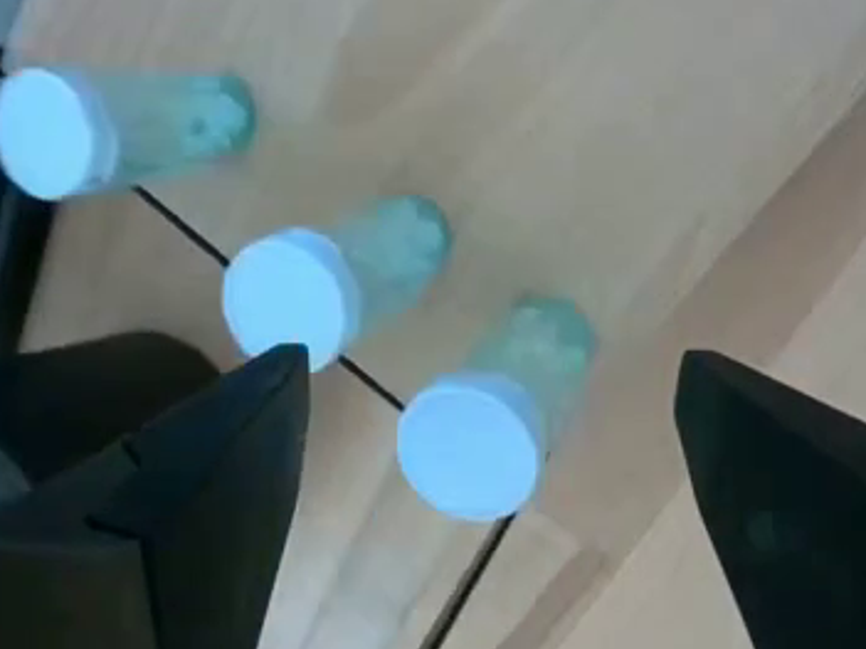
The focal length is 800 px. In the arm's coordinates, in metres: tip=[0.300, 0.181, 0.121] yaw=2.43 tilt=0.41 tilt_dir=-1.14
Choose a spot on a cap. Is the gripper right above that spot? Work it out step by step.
Cap: pixel (470, 433)
Going straight down, the gripper lands at: (600, 273)
Gap right in the picture ≈ -0.012 m
Gap up in the picture ≈ -0.017 m
Picture right, in the arm's axes = (cos(yaw), sin(yaw)) = (cos(2.43), sin(2.43)) = (-0.757, 0.653)
Picture up, in the arm's axes = (-sin(yaw), cos(yaw)) = (-0.653, -0.757)
Move = gap right × picture right + gap up × picture up = -0.012 × (-0.757, 0.653) + (-0.017) × (-0.653, -0.757) = (0.020, 0.005) m
Target = tip + move = (0.300, 0.181) + (0.020, 0.005) = (0.320, 0.186) m
Distance to move = √(0.020² + 0.005²) = 0.021 m
Lined up (within 0.02 m)? 0.021 ≥ 0.02, so no
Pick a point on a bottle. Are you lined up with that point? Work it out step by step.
Bottle: pixel (97, 132)
Going straight down, the gripper lands at: (600, 273)
Gap right in the picture ≈ -0.088 m
Gap up in the picture ≈ 0.033 m
Picture right, in the arm's axes = (cos(yaw), sin(yaw)) = (cos(2.43), sin(2.43)) = (-0.757, 0.653)
Picture up, in the arm's axes = (-sin(yaw), cos(yaw)) = (-0.653, -0.757)
Move = gap right × picture right + gap up × picture up = -0.088 × (-0.757, 0.653) + 0.033 × (-0.653, -0.757) = (0.045, -0.082) m
Target = tip + move = (0.300, 0.181) + (0.045, -0.082) = (0.345, 0.099) m
Distance to move = √(0.045² + (-0.082)²) = 0.094 m
Lined up (within 0.02 m)? 0.094 ≥ 0.02, so no
